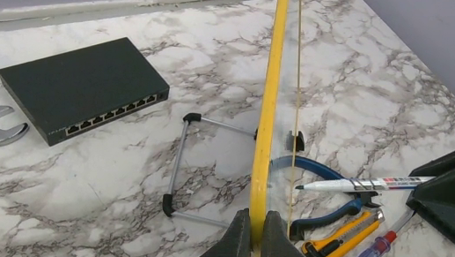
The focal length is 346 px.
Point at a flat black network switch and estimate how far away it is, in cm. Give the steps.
Location: (83, 87)
Opposite edges: (21, 109), (146, 59)
Apparent span = √((146 - 21)² + (109 - 59)²) = 135 px
Real span ≈ 16.1 cm
Depth = focal length × real span / apparent span = 346 × 16.1 / 135 = 41.3 cm
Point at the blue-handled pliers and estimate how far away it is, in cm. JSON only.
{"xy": [329, 171], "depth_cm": 49.5}
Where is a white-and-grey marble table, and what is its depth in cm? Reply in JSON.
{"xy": [387, 92], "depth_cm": 67.4}
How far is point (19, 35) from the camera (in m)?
0.442
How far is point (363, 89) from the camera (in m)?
0.651
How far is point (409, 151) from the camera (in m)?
0.608
